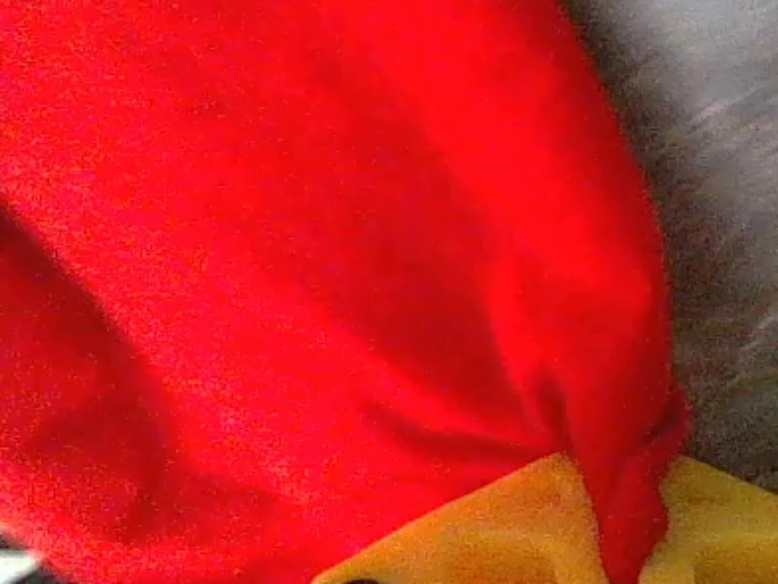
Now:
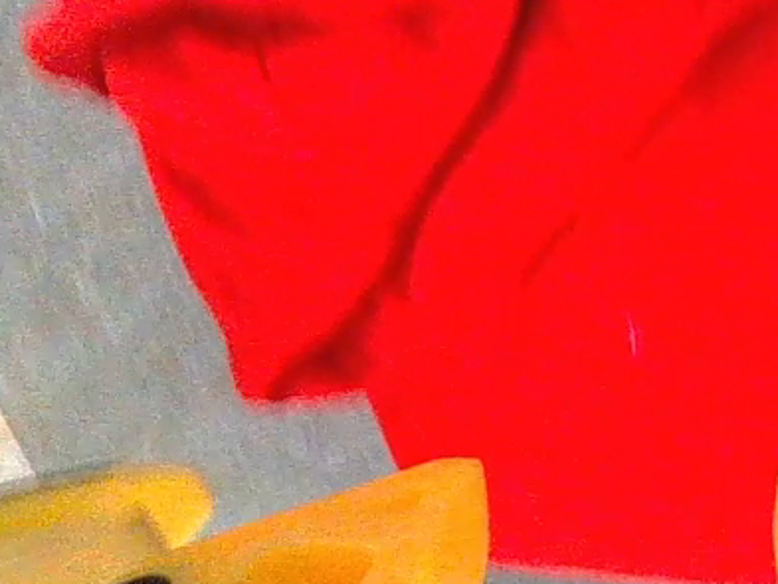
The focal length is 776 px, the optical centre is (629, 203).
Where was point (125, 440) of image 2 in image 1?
out of view
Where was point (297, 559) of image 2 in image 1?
on the gripper
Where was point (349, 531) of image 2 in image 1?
on the gripper
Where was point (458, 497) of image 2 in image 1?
on the gripper
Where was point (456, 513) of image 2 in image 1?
on the gripper
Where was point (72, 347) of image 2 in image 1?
out of view
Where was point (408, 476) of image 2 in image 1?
on the gripper
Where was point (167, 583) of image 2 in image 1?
on the gripper
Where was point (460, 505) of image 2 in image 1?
on the gripper
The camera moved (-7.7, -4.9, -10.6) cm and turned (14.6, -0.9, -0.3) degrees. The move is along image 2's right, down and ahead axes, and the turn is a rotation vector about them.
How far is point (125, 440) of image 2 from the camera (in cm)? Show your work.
Match in image 1: out of view, so can't triangulate
Estimated depth ~ 46.2 cm
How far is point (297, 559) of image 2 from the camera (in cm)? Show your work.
Match in image 1: it moves with the camera, so can't triangulate
Estimated depth ~ 7.1 cm
